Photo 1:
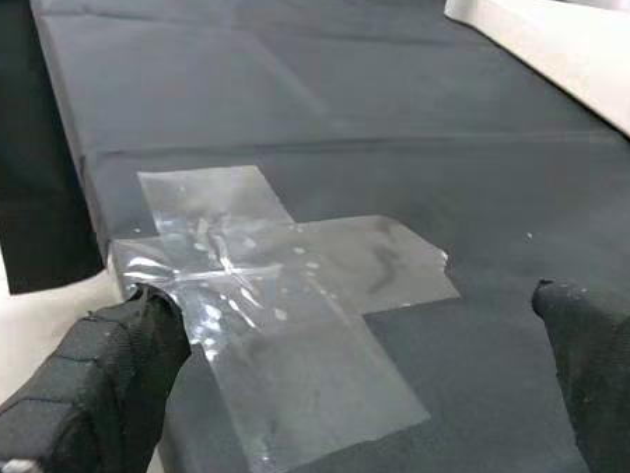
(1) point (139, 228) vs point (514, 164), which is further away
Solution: point (514, 164)
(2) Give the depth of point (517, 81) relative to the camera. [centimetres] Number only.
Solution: 47.8
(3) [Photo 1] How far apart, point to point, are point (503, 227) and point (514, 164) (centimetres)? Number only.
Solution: 7.9
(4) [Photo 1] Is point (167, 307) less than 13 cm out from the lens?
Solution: yes
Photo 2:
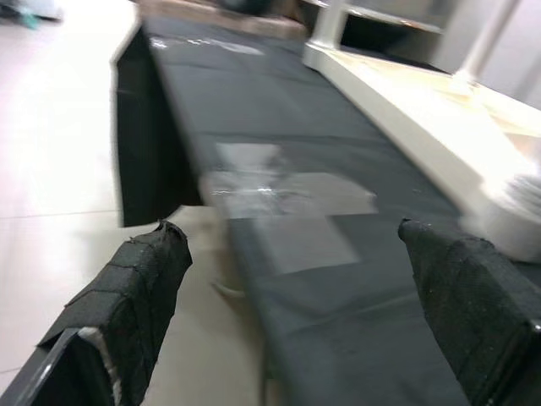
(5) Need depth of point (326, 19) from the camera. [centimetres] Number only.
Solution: 62.1
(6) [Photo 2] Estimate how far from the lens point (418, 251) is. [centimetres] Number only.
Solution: 9.7
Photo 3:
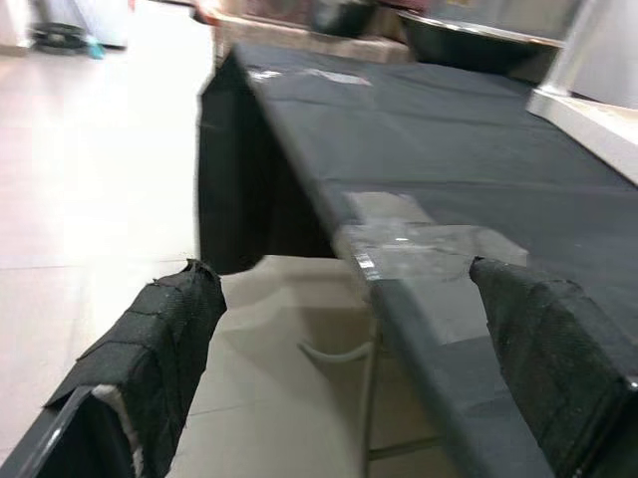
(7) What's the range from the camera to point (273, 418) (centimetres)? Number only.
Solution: 85.7
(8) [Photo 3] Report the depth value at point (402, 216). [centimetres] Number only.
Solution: 30.9
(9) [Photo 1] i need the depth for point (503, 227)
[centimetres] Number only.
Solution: 27.6
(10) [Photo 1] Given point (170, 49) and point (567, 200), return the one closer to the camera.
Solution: point (567, 200)
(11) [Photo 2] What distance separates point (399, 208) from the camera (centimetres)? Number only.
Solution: 28.8
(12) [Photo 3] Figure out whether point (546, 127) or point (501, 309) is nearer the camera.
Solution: point (501, 309)
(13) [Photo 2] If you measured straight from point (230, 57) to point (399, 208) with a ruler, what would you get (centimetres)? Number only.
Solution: 39.9
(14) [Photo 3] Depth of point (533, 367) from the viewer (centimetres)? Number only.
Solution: 7.9
